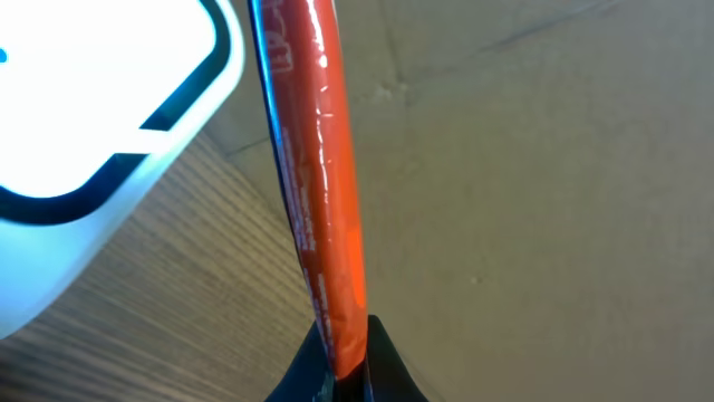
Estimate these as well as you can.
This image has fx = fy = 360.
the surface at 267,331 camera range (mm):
218
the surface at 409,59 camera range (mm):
183
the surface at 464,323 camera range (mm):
353
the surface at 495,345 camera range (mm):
375
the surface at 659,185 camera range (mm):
217
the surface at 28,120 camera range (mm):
74
